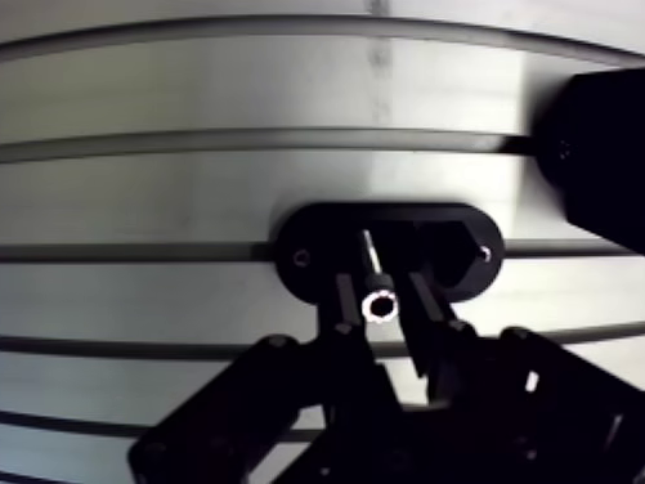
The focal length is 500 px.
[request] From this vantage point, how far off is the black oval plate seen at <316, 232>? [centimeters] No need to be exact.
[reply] 21 cm
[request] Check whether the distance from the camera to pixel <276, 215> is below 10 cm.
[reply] no
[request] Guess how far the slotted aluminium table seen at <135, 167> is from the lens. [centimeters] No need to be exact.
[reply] 21 cm
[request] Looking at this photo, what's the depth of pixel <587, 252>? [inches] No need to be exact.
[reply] 9 in
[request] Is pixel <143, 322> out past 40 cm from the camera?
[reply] no
